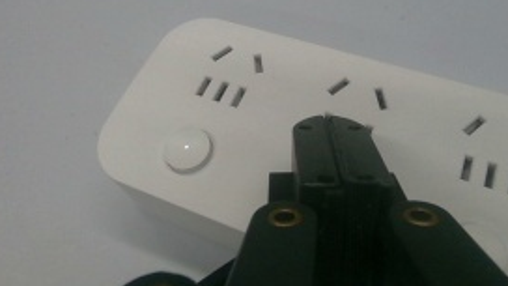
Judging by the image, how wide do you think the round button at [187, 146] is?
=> 1.5 cm
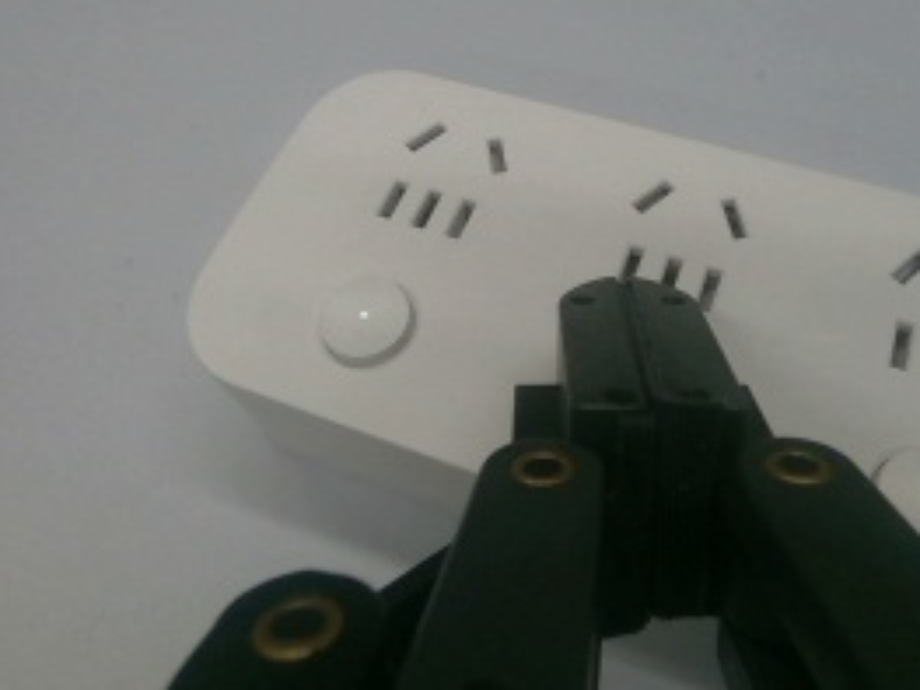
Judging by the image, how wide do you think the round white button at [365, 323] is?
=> 1.4 cm
